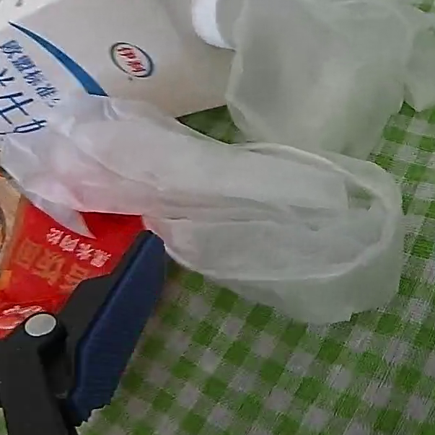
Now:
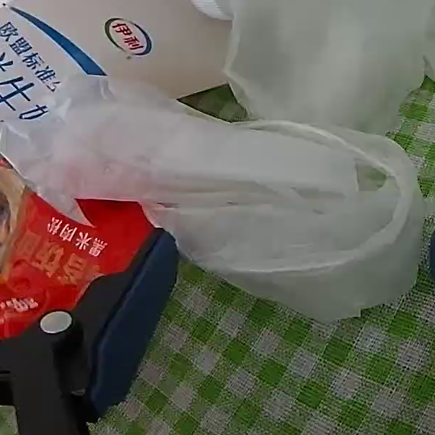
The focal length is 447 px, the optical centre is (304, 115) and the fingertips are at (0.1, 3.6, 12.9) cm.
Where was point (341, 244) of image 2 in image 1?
[335, 257]
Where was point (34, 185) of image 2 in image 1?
[34, 196]
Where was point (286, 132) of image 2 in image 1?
[285, 155]
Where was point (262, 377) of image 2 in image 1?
[263, 375]
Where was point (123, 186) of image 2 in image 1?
[129, 201]
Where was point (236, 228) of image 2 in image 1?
[239, 241]
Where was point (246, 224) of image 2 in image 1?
[248, 238]
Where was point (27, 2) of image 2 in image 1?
[35, 22]
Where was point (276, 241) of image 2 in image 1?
[276, 253]
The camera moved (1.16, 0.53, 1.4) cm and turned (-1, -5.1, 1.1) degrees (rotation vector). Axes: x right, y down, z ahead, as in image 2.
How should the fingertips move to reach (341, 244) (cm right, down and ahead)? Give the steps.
Match in image 1: (335, 257)
Lens distortion: small
Corrected for the turn = (335, 257) rotated by (1, 5.1, -1.1) degrees = (378, 249)
Shift in x = 378 - 341 = 37 px
Pixels from centre = 378 - 304 = 74 px
Depth = (focal length * move right - pixels from centre * move ahead) / shift = (447 * 1.16 - 74 * 1.4) / 37 = (518.52 - 103.6) / 37 = 414.92 / 37 = 11.2 cm
Right of the camera = (x - centre x) * depth / focal length = (341 - 304) * 11.2 / 447 = 0.9 cm
Down from the camera = (y - centre y) * depth / focal length = (244 - 115) * 11.2 / 447 = 3.2 cm
From the fingertips = (right, down, depth) - fingertips = (0.9, 3.2, 11.2) - (0.1, 3.6, 12.9) = (0.8, -0.4, -1.7) cm
Between the fingers? yes
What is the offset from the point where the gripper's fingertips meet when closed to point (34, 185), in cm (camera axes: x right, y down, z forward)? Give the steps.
Match in image 1: (34, 196)
Lens distortion: large, but it mostly cancels out here
Corrected for the turn = (34, 196) rotated by (1, 5.1, -1.1) degrees = (88, 189)
Shift in x = 88 - 34 = 54 px
Pixels from centre = 88 - 304 = -216 px
Depth = (focal length * move right - pixels from centre * move ahead) / shift = (447 * 1.16 - (-216) * 1.4) / 54 = (518.52 - (-302.4)) / 54 = 820.92 / 54 = 15.2 cm
Right of the camera ≈ -10.7 cm
Down from the camera ≈ 2.8 cm
From the fingertips = (right, down, depth) - fingertips = (-10.7, 2.8, 15.2) - (0.1, 3.6, 12.9) = (-10.8, -0.8, 2.3) cm
Between the fingers? no
